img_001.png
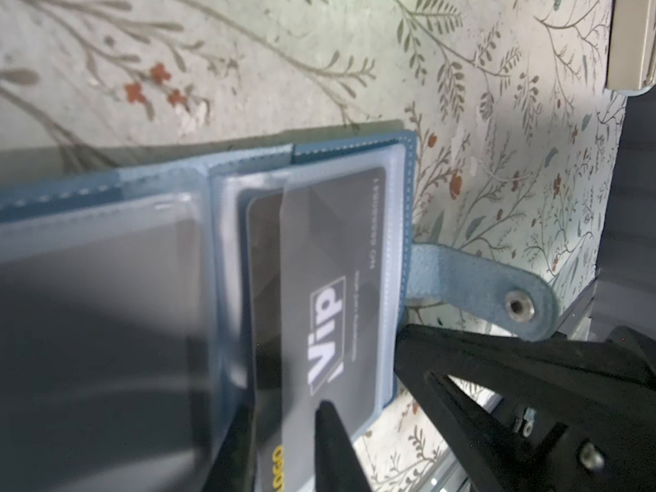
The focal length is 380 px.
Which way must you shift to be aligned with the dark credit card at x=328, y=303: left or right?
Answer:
right
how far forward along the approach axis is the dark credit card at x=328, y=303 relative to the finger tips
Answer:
24 millimeters
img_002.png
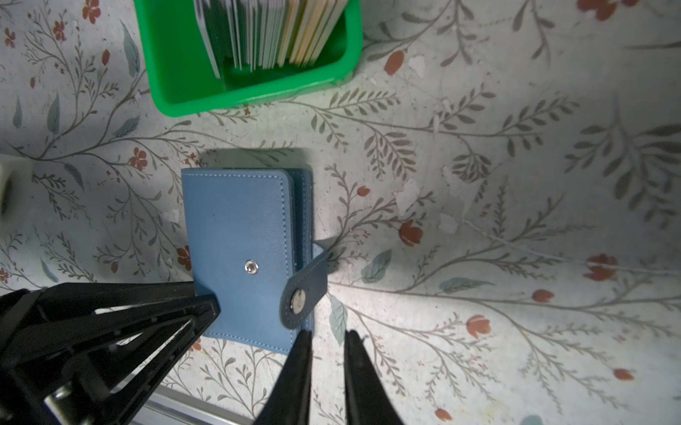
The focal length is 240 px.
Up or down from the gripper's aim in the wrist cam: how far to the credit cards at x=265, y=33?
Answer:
up by 103 millimeters
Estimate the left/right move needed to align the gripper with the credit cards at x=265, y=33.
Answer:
left by 24 millimeters
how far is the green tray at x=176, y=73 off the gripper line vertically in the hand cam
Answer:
up by 90 millimeters
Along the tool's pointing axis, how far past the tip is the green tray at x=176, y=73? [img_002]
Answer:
67 millimeters
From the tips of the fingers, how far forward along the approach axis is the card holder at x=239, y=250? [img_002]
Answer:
51 millimeters
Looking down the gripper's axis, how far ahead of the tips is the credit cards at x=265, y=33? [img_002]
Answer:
56 millimeters
